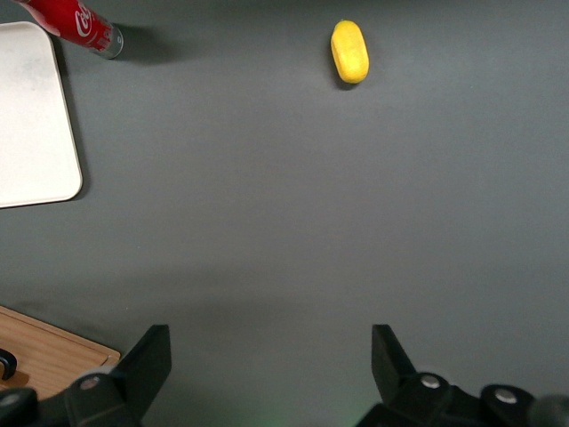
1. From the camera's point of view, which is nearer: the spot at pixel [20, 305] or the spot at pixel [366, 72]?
spot at pixel [366, 72]
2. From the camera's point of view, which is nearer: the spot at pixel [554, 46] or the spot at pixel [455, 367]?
spot at pixel [554, 46]
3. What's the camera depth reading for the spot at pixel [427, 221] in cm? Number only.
56.8
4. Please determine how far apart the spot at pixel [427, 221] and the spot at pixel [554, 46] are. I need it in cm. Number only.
32.8
